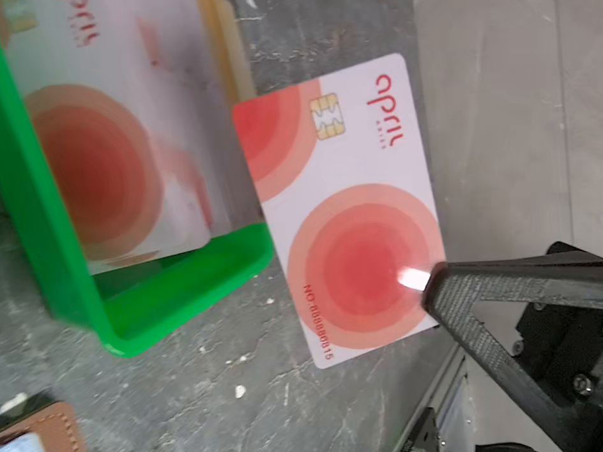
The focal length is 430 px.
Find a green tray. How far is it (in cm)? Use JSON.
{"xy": [89, 300], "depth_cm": 13.0}
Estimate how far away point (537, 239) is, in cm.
64.1
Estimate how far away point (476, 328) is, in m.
0.149
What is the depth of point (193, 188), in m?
0.154
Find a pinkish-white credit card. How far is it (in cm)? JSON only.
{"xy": [331, 143], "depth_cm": 13.1}
